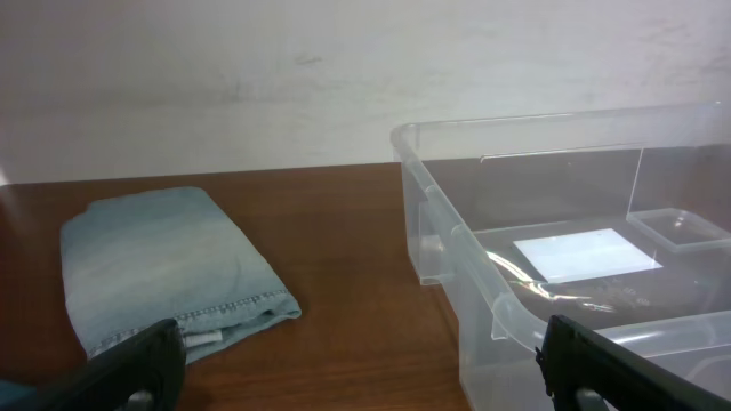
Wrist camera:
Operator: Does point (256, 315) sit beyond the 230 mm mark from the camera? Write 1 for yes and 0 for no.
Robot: 1
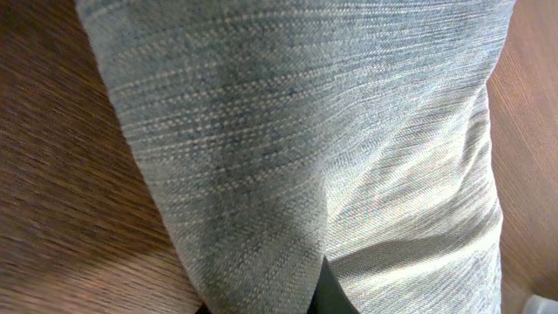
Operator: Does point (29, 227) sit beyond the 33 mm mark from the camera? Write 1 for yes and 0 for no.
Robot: 1
